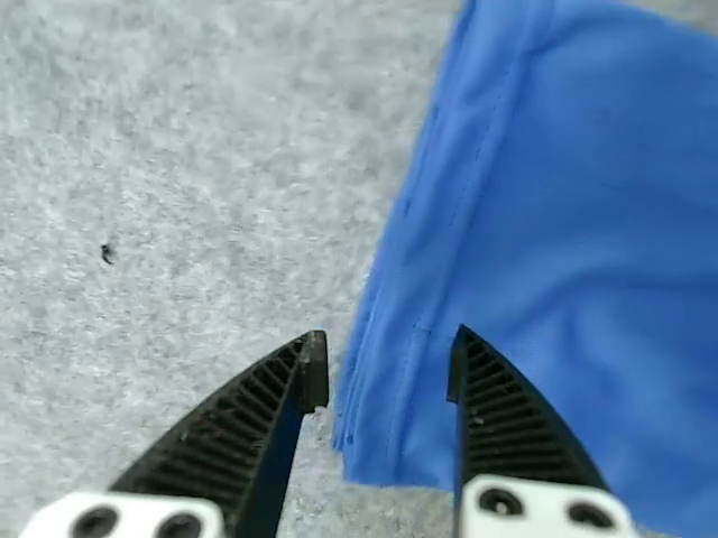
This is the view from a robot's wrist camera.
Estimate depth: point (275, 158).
That's 15.3 centimeters.

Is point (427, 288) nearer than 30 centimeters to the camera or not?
Yes

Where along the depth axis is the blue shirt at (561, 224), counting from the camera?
Somewhere near 15.1 centimeters.

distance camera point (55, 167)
It's about 15.5 centimeters away.

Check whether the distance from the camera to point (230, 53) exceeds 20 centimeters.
No

